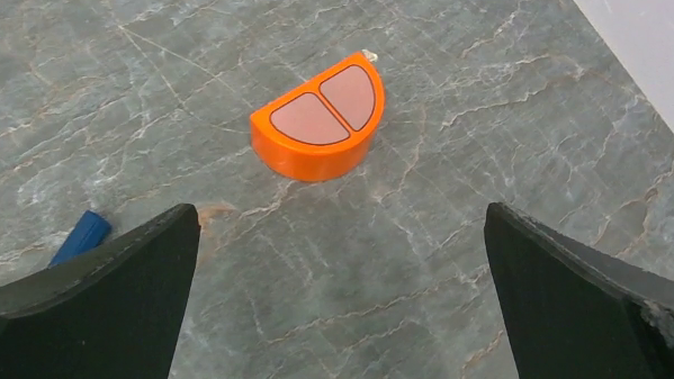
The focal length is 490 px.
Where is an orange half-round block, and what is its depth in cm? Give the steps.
Location: (316, 131)
Edges: (265, 162), (384, 93)
Size in the image = √((384 − 265)² + (162 − 93)²) = 138 px
Real size ≈ 6.4 cm
Distance = focal length × real size ÷ size in the image = 490 × 6.4 ÷ 138 = 22.7 cm
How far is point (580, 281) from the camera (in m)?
0.090
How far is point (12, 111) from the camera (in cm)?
23.0
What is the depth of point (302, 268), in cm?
21.6
